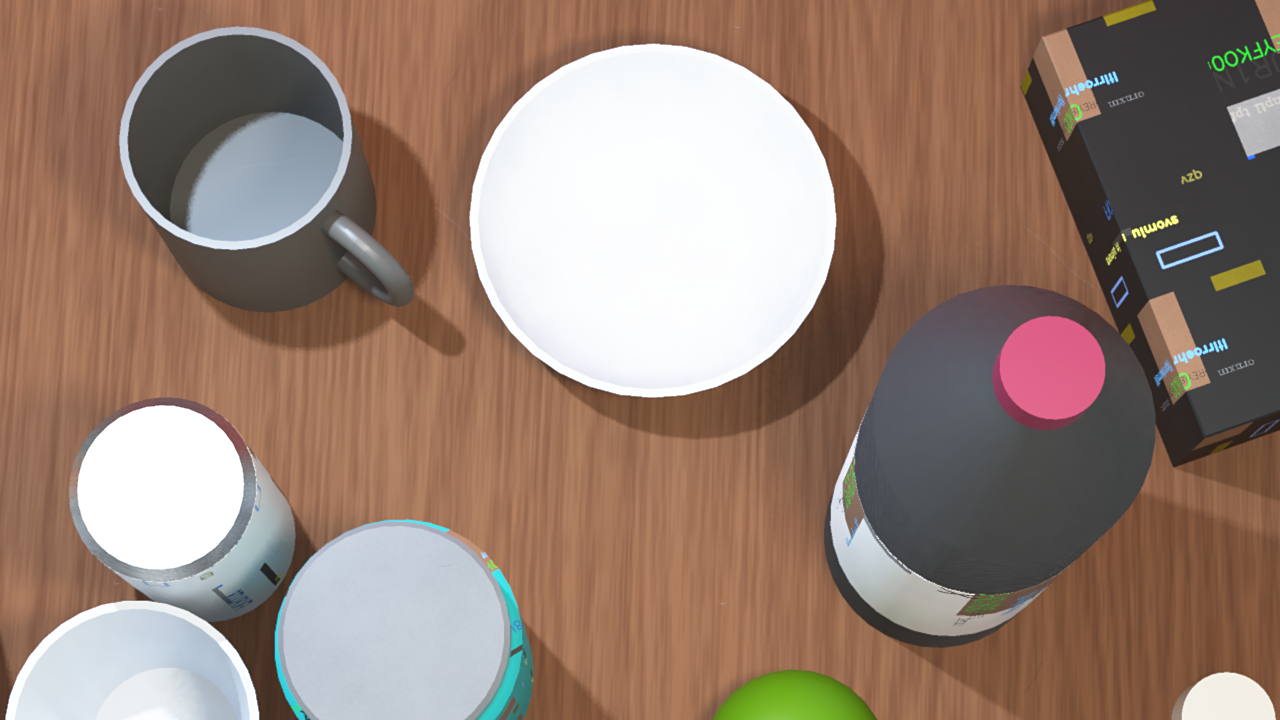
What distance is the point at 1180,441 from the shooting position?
105.9 centimetres

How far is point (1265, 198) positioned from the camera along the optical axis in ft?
3.42

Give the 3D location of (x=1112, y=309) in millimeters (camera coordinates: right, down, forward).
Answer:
(189, -20, 1093)

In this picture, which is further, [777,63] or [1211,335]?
[777,63]

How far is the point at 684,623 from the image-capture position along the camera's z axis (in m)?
1.07

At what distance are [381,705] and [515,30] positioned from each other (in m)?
0.32

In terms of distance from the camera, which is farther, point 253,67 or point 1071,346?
point 253,67

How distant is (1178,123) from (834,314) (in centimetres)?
15.5

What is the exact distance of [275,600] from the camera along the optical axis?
3.518 feet

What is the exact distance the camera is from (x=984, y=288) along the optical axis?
0.86 m

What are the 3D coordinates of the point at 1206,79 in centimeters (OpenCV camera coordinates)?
(21.9, -10.8, 105.3)

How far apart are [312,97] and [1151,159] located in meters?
0.33

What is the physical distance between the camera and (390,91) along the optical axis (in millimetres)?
1118

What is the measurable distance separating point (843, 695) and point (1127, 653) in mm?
130

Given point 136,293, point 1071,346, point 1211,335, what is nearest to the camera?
point 1071,346

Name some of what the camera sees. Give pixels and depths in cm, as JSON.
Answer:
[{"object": "mug", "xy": [255, 172], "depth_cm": 110.6}, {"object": "bottle", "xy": [986, 463], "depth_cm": 81.1}]

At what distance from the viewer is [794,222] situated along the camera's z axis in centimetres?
108.5

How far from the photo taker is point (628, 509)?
3.544 ft
